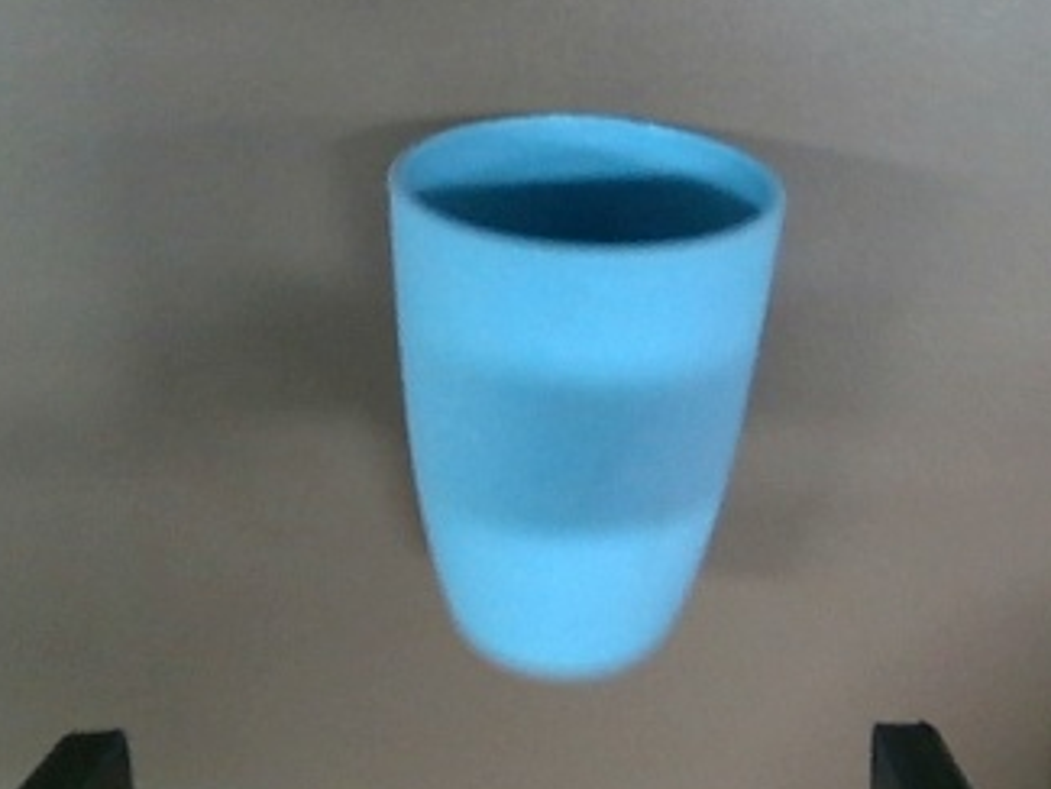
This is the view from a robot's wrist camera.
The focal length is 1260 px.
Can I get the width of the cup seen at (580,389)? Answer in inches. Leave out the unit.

2.7

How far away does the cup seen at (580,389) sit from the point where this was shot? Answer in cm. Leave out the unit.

22.7

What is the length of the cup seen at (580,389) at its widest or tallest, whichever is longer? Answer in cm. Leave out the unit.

12.0

